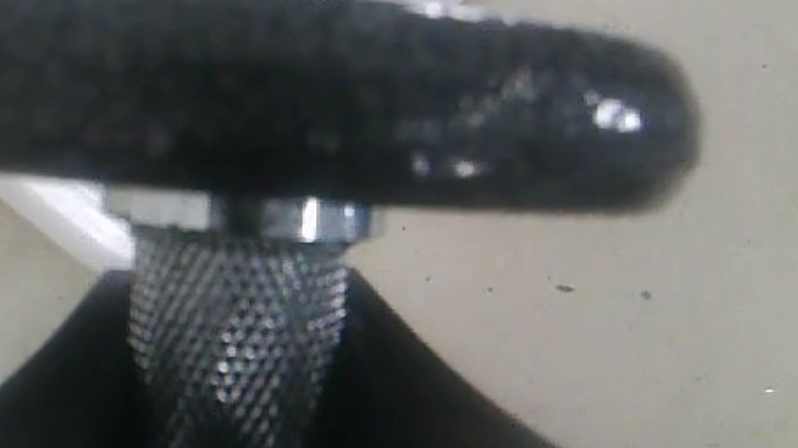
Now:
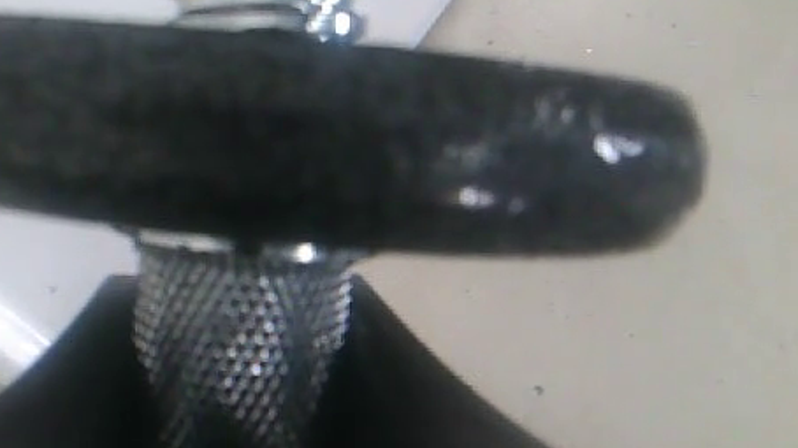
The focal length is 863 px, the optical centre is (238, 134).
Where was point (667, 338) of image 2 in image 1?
[784, 247]
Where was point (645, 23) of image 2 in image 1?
out of view
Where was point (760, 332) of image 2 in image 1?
out of view
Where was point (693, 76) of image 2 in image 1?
out of view
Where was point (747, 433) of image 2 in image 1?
out of view
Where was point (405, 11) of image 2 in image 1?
out of view
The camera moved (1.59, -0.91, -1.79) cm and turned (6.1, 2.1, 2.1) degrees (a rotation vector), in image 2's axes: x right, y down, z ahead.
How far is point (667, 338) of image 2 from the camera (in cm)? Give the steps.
Same point in image 1: (784, 247)
Lens distortion: small
Without the rotation = (784, 247) rotated by (-6.1, -2.1, -2.1) degrees = (756, 319)
Shift in x = 756 − 667 = 89 px
Pixels from centre = 756 − 238 = 518 px
Depth = (focal length × move right − pixels from centre × move ahead) / shift = (863 × 1.59 − 518 × (-1.79)) / 89 = (1372.17 − (-927.22)) / 89 = 2299.39 / 89 = 25.8 cm
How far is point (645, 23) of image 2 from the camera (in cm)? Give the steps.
Same point in image 1: out of view, so can't triangulate
Depth by eye ≈ 33.0 cm
